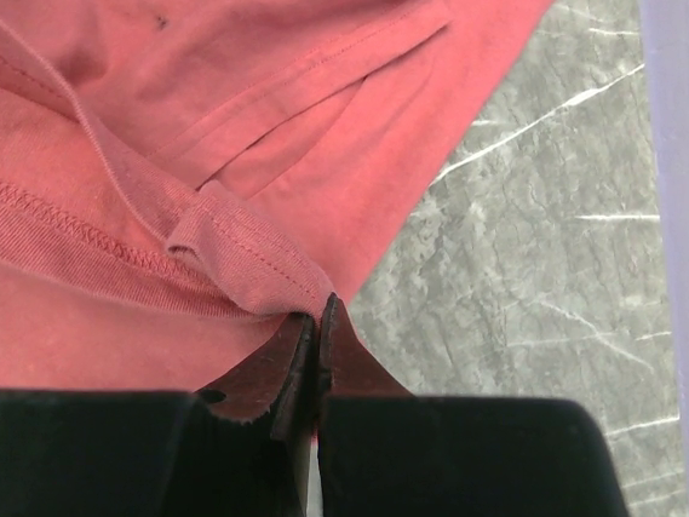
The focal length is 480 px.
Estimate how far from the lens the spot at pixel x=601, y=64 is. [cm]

Somewhere near 26.1 centimetres.

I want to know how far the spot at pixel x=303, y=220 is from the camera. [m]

Depth: 0.214 metres.

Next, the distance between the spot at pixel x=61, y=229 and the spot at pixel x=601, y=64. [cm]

About 27.4 centimetres, straight-line.

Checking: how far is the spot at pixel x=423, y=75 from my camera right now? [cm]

About 21.9 centimetres.

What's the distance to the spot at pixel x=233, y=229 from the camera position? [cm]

That's 13.5 centimetres.

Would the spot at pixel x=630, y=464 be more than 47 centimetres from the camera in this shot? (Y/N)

N

